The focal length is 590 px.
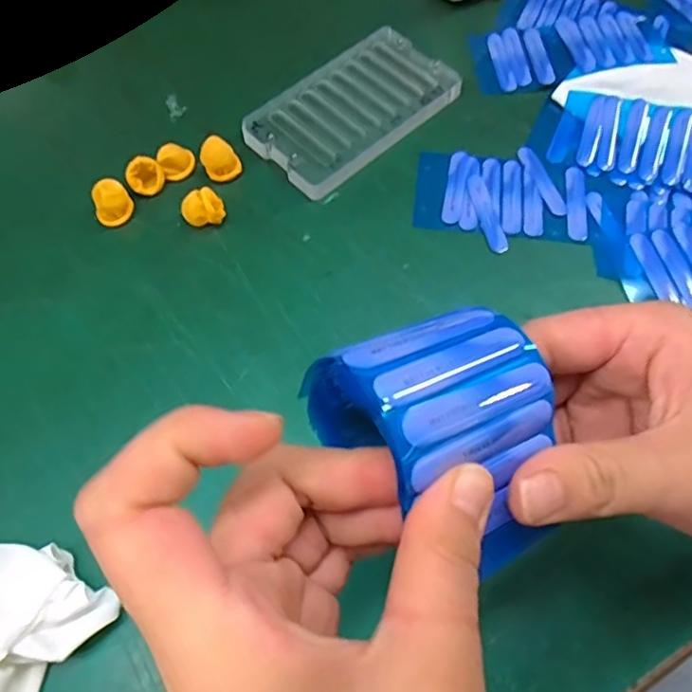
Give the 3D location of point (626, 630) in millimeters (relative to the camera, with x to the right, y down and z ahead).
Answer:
(113, 114, 237)

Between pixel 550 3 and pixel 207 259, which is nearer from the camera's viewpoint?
pixel 207 259

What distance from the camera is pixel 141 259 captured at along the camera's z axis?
316 millimetres

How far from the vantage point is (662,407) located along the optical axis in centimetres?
17.6

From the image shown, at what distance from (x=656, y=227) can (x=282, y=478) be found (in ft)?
0.866

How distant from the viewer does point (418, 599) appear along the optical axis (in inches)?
5.19

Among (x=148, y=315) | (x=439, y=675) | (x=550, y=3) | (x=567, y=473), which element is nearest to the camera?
(x=439, y=675)

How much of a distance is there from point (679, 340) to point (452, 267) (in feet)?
0.494

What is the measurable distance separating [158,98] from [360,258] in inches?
6.83

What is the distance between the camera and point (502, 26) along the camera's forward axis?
15.58 inches

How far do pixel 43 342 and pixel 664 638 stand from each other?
0.309 m

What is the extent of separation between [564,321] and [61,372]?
0.768 feet

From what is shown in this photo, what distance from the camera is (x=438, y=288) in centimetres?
30.6

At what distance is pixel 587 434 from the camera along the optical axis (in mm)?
202

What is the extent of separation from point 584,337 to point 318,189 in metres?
0.189

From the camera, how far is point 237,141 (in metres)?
0.351

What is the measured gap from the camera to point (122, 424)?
27.9 centimetres

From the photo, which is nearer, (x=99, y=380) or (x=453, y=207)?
(x=99, y=380)

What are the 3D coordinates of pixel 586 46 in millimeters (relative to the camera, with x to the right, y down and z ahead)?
(151, -188, 372)

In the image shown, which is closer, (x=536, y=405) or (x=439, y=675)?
(x=439, y=675)

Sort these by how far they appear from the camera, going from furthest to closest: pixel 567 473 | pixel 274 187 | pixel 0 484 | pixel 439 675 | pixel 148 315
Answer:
pixel 274 187 → pixel 148 315 → pixel 0 484 → pixel 567 473 → pixel 439 675

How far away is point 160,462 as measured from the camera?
12.0 centimetres

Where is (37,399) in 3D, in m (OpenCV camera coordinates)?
(-0.148, 0.026, 0.284)
